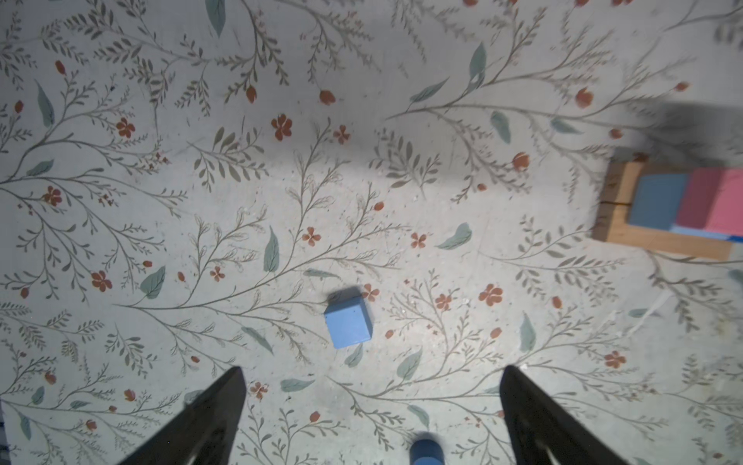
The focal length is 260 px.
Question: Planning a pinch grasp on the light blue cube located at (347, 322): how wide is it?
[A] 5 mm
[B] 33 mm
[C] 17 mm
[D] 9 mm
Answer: [B] 33 mm

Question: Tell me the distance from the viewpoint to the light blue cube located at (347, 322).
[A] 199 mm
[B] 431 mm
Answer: [A] 199 mm

